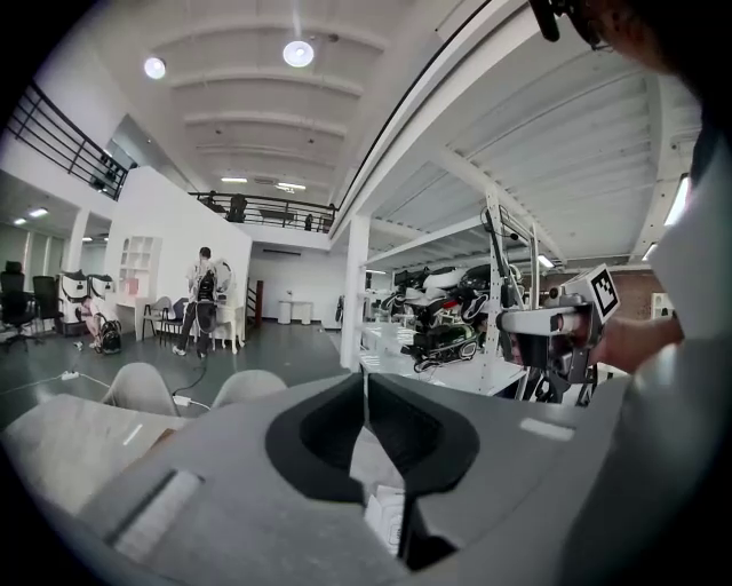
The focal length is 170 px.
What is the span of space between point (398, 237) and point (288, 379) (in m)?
3.37

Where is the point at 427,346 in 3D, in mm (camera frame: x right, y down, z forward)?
(420, 384, 1094)

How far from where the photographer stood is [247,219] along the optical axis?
4.55 m

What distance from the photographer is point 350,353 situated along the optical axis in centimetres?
252.5

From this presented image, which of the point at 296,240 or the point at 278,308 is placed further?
the point at 278,308

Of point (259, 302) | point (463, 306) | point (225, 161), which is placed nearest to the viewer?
point (463, 306)

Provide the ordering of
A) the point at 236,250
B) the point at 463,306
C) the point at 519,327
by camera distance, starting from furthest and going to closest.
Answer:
the point at 236,250 > the point at 463,306 > the point at 519,327

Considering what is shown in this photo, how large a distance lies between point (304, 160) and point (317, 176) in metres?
1.03

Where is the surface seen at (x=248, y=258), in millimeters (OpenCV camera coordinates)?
(-2210, -595, 2911)

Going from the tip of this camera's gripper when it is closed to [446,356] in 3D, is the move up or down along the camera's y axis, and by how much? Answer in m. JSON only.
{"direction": "down", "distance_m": 0.404}

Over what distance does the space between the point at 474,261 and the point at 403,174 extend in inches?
44.28

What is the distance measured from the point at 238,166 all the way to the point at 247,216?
10.791ft

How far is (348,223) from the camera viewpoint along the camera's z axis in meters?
3.10

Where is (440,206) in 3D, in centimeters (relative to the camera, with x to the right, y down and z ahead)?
(125.2, -136.2, 255.0)

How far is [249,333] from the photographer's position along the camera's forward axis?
367.4 centimetres

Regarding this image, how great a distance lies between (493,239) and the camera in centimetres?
65.8

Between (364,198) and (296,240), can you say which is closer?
(364,198)

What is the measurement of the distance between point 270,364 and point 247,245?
222.1 centimetres

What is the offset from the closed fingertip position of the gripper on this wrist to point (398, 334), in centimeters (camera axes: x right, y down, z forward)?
(37.3, 46.1, 178.2)

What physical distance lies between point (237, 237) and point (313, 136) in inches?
176.74

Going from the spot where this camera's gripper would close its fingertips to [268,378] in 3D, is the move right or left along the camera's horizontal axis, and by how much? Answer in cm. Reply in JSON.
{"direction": "left", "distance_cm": 44.5}

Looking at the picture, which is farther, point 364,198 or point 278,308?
point 278,308

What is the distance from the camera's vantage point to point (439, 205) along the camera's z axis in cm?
251.7

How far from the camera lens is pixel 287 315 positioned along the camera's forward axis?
17.695ft

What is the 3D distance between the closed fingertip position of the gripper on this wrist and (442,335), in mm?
1189

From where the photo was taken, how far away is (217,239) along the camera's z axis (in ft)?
8.61

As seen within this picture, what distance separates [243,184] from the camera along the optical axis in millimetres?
5868
